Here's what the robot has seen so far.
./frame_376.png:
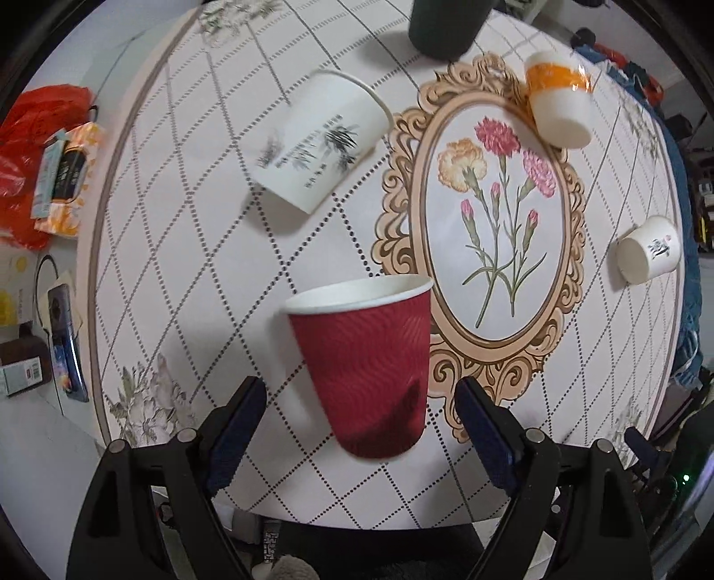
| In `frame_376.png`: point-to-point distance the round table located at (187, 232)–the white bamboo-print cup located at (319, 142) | 0.145 m. |
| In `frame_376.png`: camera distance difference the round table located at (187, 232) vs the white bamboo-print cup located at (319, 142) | 0.060 m. |
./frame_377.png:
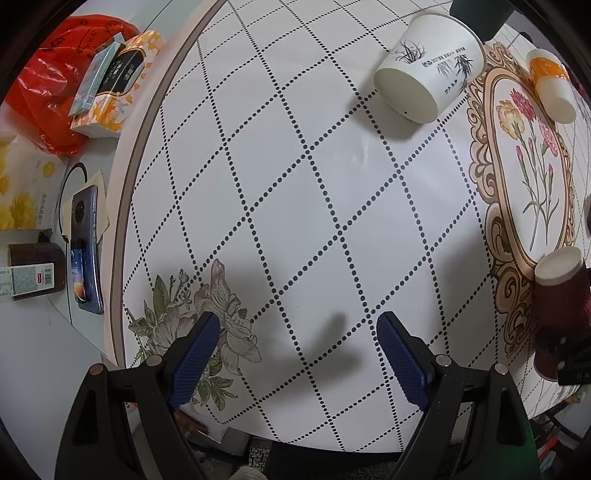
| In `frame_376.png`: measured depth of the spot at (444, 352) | 0.212 m. |
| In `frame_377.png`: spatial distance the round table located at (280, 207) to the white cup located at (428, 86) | 0.134 m. |
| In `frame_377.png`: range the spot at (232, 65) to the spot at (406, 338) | 0.255 m. |
